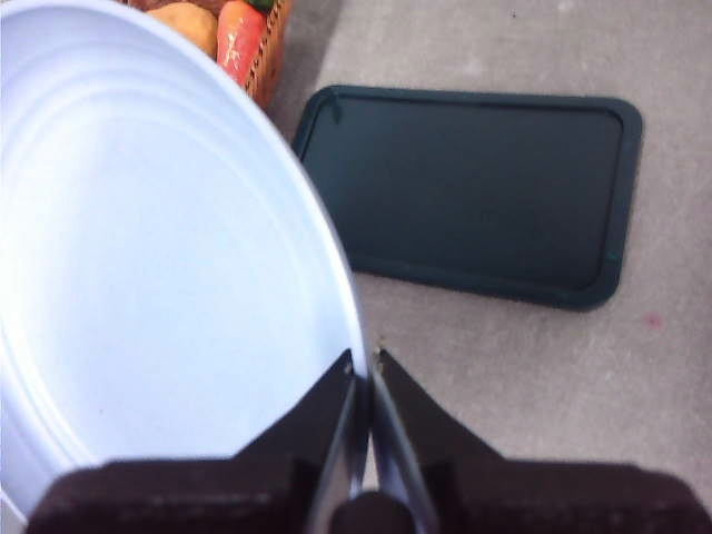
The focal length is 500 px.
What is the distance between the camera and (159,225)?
171 millimetres

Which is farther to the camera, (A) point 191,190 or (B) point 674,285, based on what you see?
(B) point 674,285

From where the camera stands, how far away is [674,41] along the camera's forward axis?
0.379 m

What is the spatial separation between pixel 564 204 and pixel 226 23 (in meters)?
0.305

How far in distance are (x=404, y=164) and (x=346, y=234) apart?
74mm

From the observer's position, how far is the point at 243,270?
0.533 feet

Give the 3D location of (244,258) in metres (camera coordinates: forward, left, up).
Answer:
(0.161, 0.039, 0.002)

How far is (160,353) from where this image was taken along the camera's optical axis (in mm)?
186

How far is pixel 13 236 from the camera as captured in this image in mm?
191

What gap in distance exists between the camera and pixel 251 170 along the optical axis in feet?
0.484

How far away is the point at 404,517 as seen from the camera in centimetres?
7.1

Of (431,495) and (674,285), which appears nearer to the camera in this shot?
(431,495)

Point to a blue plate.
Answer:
(156, 255)

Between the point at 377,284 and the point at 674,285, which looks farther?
the point at 377,284

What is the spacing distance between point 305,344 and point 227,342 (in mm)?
33

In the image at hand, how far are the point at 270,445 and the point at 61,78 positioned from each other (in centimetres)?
14.3

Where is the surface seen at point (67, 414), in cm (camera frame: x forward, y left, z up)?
(20.6, 12.2, -6.1)

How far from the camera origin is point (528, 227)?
361 millimetres
